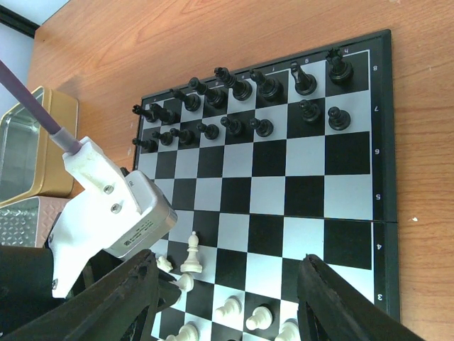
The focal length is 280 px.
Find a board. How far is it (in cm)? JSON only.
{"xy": [308, 188], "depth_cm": 21.6}
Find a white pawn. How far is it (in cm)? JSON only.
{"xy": [260, 320], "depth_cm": 20.8}
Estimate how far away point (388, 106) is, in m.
0.196
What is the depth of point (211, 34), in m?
0.332
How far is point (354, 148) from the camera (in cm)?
20.3
